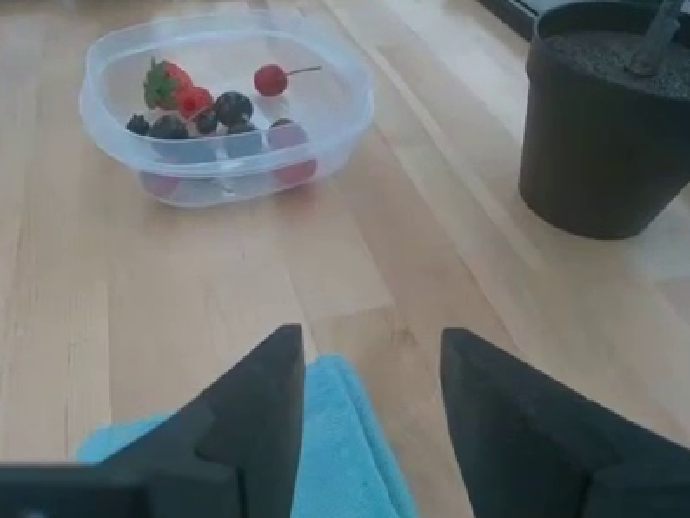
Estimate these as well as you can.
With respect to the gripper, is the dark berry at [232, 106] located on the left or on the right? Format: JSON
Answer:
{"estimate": "left"}
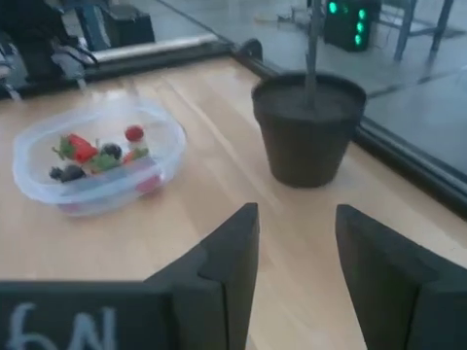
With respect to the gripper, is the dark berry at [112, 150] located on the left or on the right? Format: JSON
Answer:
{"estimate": "left"}
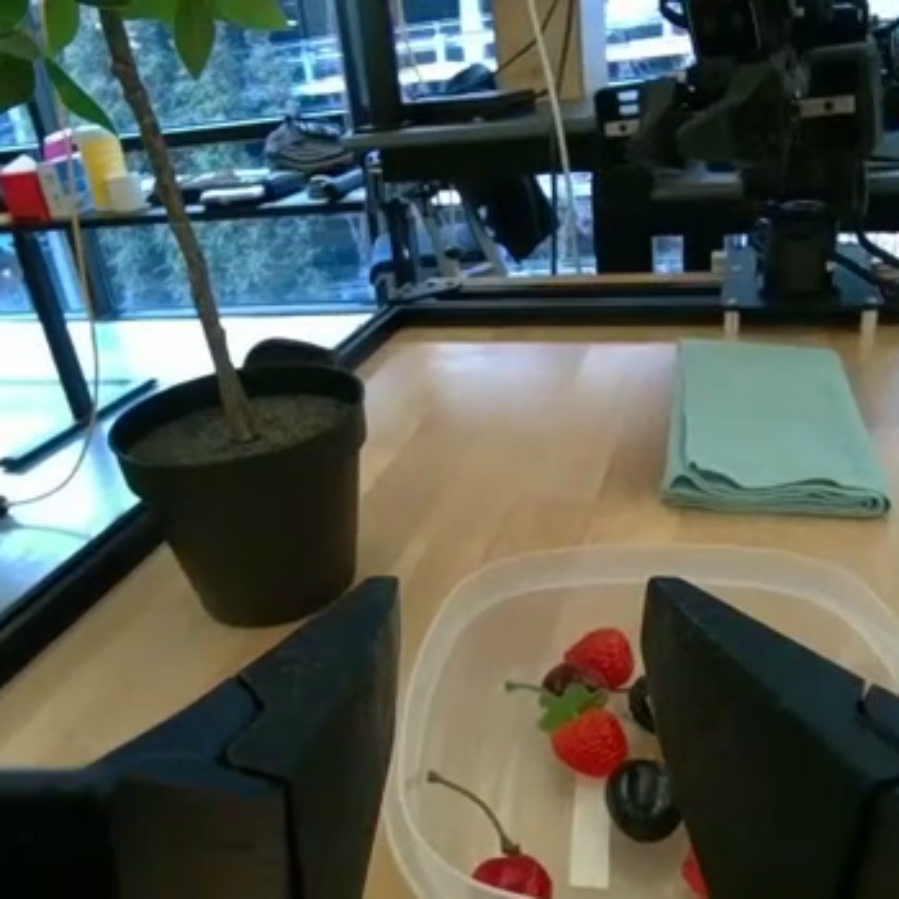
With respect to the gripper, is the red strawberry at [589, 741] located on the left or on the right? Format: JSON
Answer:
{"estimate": "right"}
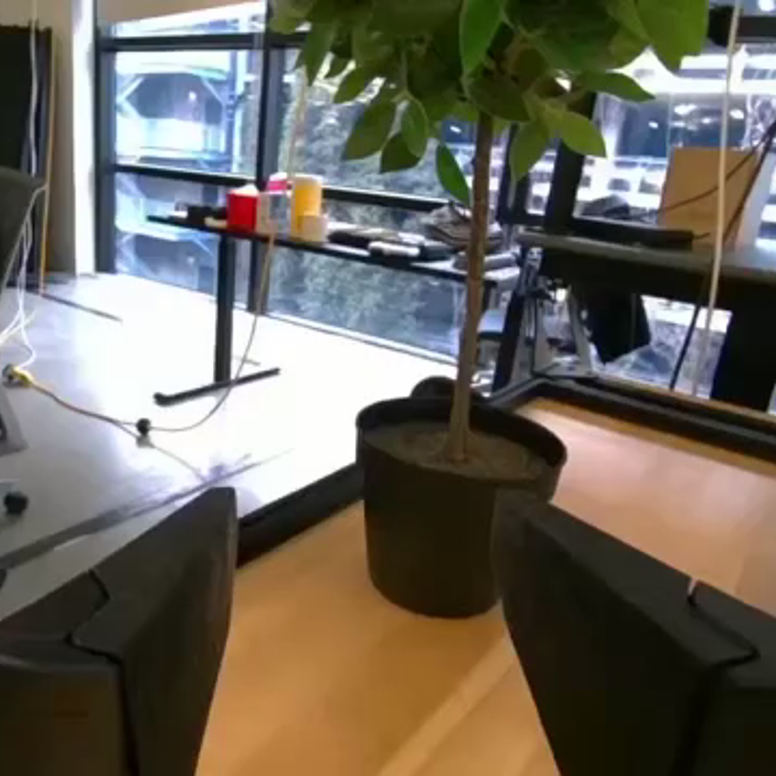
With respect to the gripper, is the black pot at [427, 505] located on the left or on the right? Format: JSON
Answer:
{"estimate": "right"}
